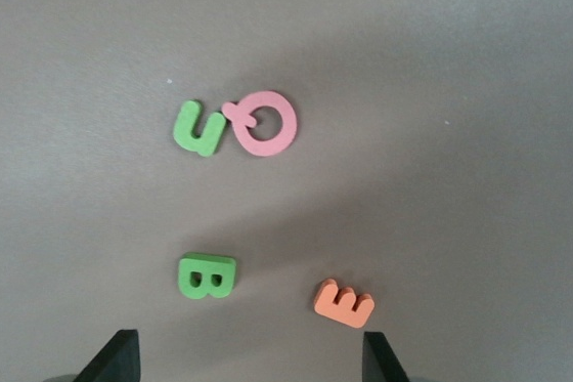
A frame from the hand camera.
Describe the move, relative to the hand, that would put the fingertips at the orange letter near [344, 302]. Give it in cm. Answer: 5.0 centimetres to the right, 0.0 centimetres up and 6.4 centimetres forward to get there.
